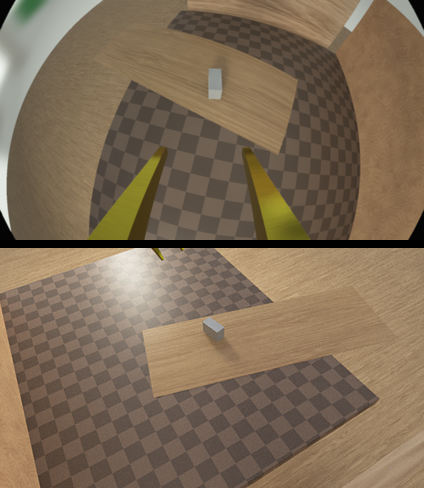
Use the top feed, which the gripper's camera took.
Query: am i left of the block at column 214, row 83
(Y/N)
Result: Y.
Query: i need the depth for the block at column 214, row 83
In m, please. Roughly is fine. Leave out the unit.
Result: 0.30
